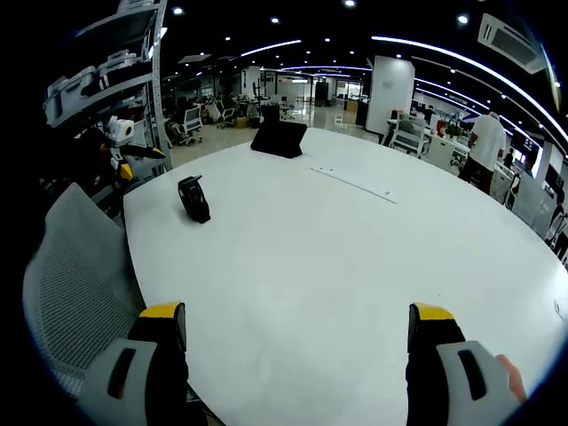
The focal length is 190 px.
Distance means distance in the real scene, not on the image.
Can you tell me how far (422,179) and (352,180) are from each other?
0.352 metres

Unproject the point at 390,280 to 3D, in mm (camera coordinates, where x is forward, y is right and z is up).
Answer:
(280, 171, -107)

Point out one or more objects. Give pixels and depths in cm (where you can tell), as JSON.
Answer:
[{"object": "mesh chair", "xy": [75, 276]}, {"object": "tape measure", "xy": [193, 198], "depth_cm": 36.5}]

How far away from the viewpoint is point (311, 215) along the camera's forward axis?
41.8cm

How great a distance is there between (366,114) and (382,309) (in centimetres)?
598.8

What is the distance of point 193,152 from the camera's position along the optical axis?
310.6cm

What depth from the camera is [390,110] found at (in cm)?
418.1

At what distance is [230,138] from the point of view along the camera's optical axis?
365.7cm

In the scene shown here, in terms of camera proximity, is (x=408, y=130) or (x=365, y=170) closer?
(x=365, y=170)

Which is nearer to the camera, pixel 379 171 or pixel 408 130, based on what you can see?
pixel 379 171

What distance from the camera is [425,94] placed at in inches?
153.46

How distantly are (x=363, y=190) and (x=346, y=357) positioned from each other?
443mm

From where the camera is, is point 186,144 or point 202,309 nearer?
point 202,309

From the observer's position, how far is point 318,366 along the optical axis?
0.179m

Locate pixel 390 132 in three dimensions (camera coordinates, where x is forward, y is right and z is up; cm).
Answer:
(296.8, 187.5, 162.3)

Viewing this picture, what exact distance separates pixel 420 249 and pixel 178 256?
49.1 cm

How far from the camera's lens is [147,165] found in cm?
88.5

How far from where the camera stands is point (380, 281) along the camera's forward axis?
280mm
